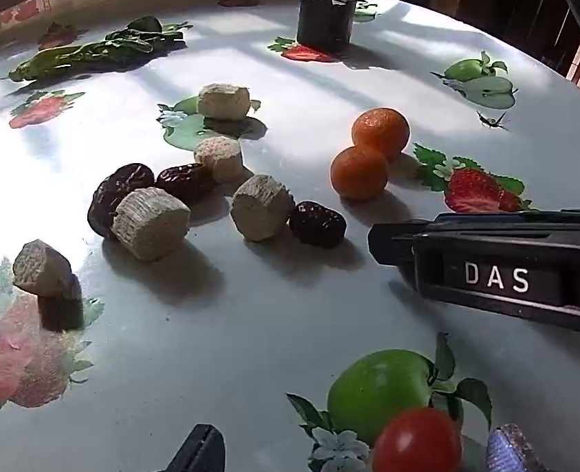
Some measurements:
The z-distance from the camera to pixel (104,65) is 38.8 centimeters.
Of pixel (570,462) and pixel (265,105), the more distant from the viewpoint is pixel (265,105).
Pixel (534,436) lies at roughly 13.2 centimeters from the camera.
Looking through the camera, pixel (46,360) is about 15.3 centimeters away.
